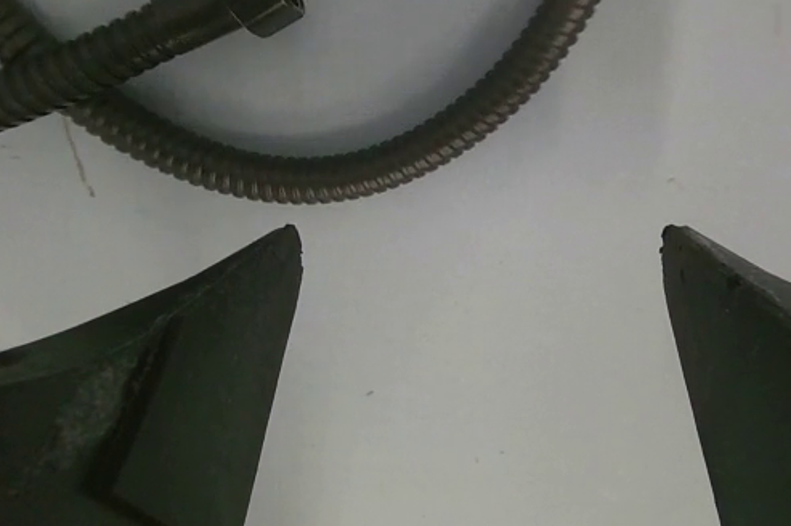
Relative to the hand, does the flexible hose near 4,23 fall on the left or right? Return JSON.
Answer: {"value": "left"}
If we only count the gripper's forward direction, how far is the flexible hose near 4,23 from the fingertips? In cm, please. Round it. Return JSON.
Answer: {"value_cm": 4}
